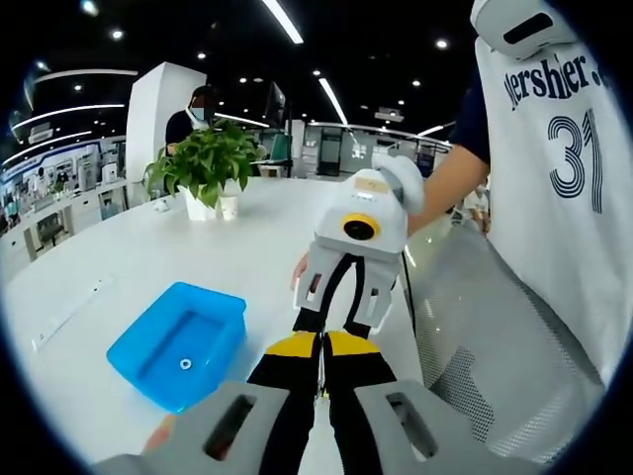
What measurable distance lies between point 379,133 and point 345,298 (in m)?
5.77

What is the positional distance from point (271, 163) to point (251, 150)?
1202 millimetres

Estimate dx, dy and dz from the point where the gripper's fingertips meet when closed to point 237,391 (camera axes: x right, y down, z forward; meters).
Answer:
(-0.030, -0.009, -0.064)

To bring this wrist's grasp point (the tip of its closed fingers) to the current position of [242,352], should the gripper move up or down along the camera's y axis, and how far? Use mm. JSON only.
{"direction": "down", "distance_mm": 85}

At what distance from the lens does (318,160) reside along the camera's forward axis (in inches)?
214.58

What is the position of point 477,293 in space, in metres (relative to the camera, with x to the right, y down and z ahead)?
(0.223, 0.077, 0.227)

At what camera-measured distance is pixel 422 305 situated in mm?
322

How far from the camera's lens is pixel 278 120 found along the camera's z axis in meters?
1.73

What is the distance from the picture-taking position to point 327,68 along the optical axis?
9.427 feet

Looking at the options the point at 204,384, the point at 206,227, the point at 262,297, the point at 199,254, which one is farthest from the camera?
the point at 206,227

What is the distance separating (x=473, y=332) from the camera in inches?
7.98

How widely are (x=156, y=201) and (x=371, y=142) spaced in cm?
547.5

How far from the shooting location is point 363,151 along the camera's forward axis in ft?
17.19

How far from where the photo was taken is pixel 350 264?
195 mm

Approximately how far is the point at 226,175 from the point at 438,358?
0.69 meters

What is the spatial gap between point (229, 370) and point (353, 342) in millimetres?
189

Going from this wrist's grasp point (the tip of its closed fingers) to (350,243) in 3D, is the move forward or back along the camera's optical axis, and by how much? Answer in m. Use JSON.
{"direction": "forward", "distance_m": 0.059}

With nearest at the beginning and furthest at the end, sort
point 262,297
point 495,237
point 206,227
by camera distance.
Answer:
point 495,237 < point 262,297 < point 206,227

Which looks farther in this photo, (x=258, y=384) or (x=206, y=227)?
(x=206, y=227)

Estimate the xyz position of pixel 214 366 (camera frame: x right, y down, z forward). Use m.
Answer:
(-0.109, 0.131, 0.165)

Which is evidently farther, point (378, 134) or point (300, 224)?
point (378, 134)

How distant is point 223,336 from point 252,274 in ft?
0.67

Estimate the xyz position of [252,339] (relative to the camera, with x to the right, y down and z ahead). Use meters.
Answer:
(-0.090, 0.134, 0.246)

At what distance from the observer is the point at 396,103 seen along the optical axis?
3.95m

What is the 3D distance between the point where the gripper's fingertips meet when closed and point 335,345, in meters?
0.02

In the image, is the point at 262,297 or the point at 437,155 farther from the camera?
the point at 437,155

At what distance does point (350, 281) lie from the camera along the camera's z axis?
397mm
